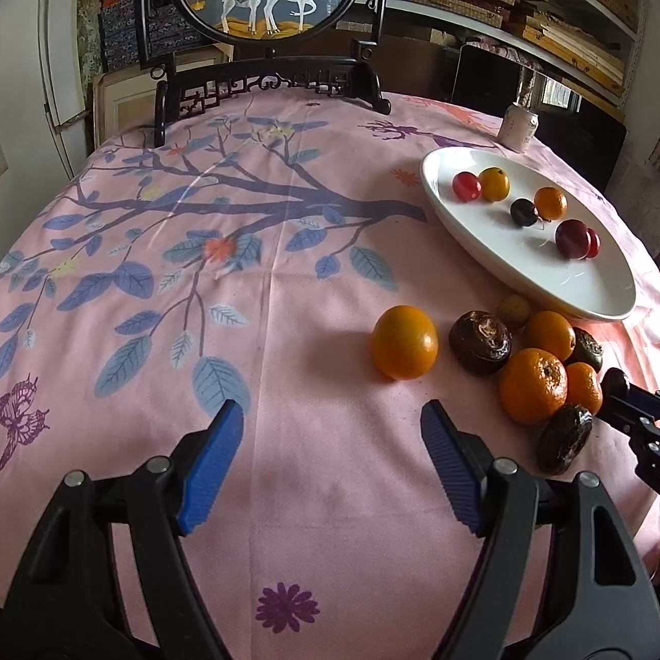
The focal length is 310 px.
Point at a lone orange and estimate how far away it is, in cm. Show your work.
Position in the image: (404, 342)
Opposite edges: (404, 305), (404, 380)
Size in pixels = 380 − 305 = 75 px
Physical size ≈ 3.8 cm
Depth = focal length × physical size ÷ size in pixels = 310 × 3.8 ÷ 75 = 15.7 cm
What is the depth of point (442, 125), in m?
0.442
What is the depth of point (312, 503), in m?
0.122
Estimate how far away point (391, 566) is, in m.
0.105
